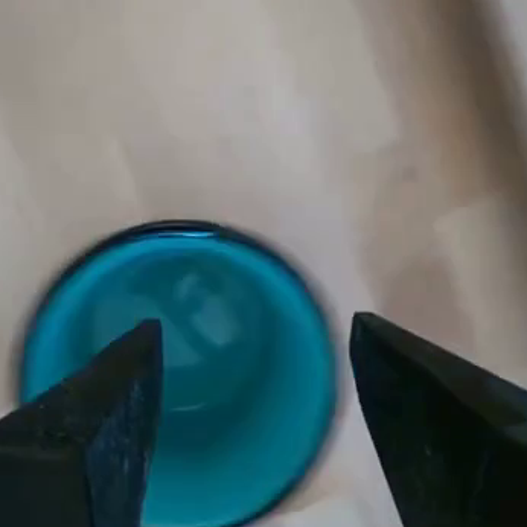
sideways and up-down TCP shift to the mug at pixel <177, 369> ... Left by 25 mm, down by 77 mm
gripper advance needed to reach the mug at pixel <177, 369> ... 112 mm
